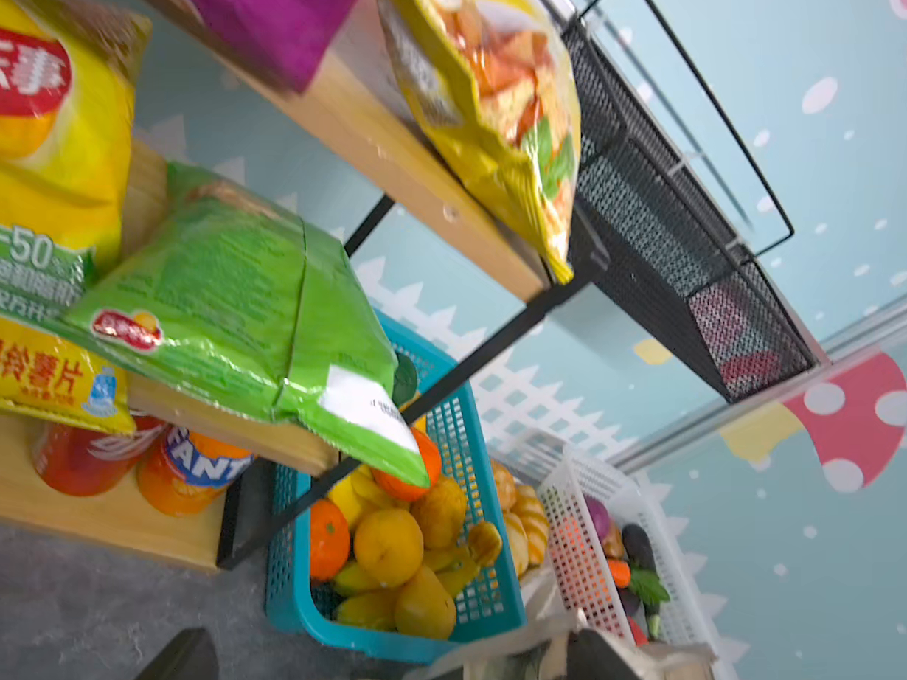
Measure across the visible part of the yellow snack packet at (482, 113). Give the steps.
True span ~ 6.0 cm
Edges: (431, 140), (570, 69)
Span in the image = sqrt((570 - 431)**2 + (140 - 69)**2) = 156 px
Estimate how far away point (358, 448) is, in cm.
22.9
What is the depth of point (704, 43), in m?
0.452
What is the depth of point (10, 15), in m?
0.200
